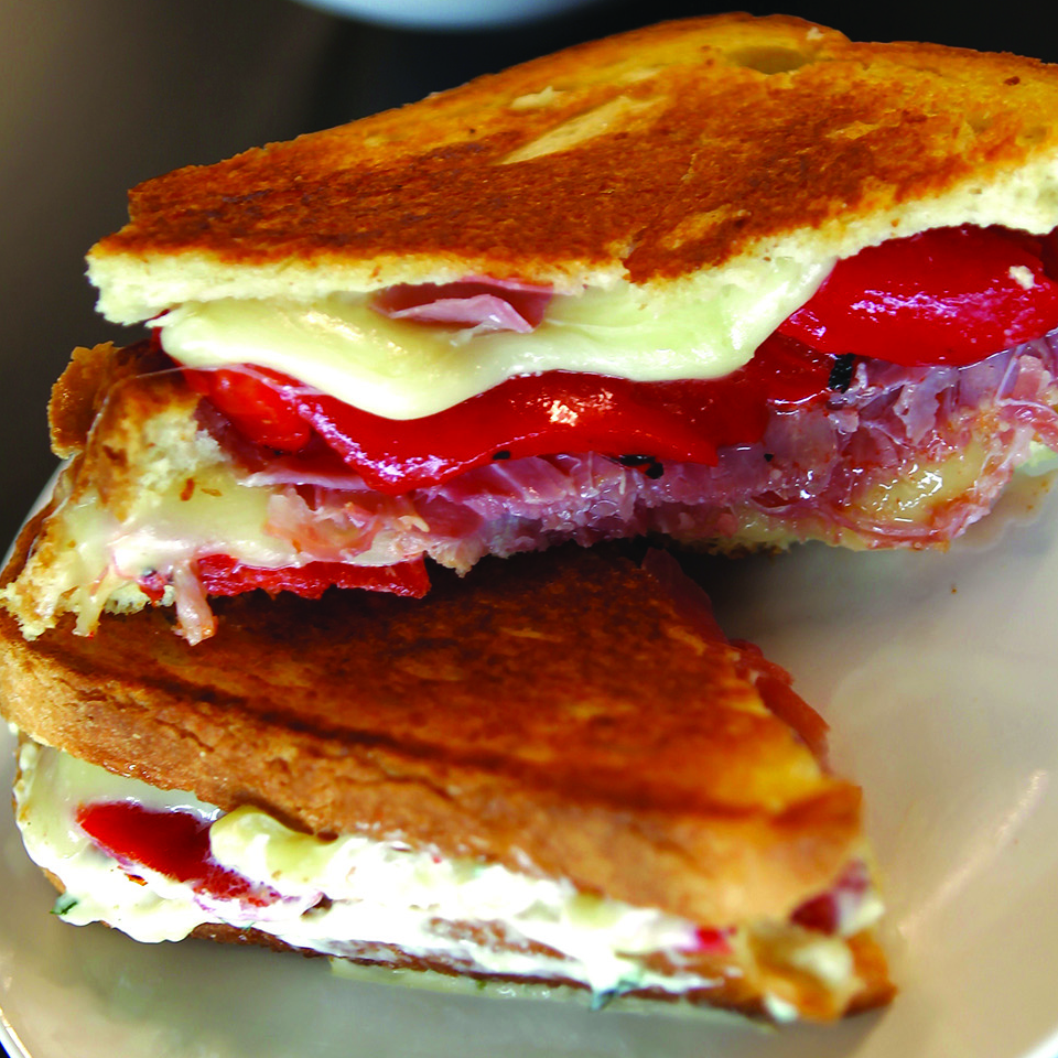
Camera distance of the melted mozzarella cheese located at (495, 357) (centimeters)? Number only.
26.8

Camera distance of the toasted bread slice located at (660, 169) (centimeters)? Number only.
27.6

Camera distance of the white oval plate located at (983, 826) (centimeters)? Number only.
23.7

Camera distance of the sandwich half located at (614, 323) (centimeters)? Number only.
26.4

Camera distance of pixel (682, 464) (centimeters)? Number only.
27.9

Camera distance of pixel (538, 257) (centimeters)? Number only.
26.0

